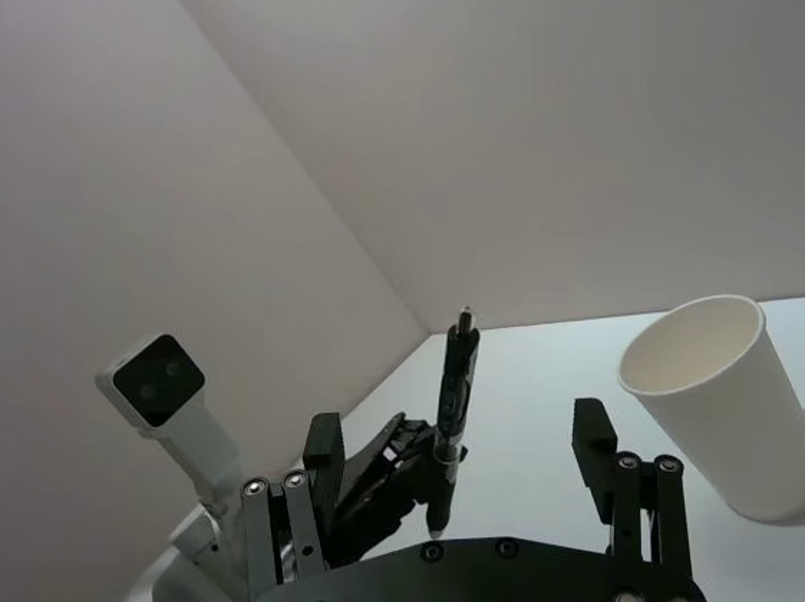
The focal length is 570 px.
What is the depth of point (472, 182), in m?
0.685
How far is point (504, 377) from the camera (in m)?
0.709
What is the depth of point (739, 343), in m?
0.339
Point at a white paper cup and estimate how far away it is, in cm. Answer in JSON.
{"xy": [768, 472], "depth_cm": 31.3}
